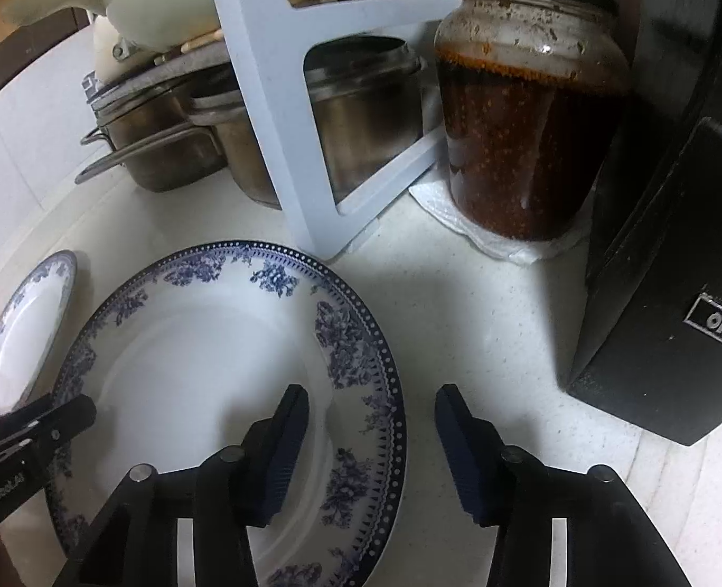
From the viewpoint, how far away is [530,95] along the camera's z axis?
0.098 metres

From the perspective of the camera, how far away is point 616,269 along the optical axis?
3.68 inches

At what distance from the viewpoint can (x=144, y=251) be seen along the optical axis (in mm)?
219

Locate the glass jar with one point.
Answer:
(531, 115)

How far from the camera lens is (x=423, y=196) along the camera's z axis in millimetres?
192

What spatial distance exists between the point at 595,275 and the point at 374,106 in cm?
14.4

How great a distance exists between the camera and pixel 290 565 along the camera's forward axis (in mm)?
82

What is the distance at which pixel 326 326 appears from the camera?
5.43 inches

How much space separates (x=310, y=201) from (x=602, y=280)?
129 millimetres

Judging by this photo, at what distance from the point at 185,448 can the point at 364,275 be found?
123 millimetres

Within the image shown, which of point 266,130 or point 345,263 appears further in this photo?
point 345,263

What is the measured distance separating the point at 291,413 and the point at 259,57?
4.48 inches

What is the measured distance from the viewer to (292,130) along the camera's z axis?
0.342 feet

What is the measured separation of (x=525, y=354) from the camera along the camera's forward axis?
12.8 cm

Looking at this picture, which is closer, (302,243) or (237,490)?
(237,490)

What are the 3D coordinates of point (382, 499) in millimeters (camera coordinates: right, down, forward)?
(7, 67, 90)

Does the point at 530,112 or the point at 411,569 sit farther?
the point at 530,112

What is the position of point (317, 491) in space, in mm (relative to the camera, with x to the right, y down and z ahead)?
(-16, 71, 101)
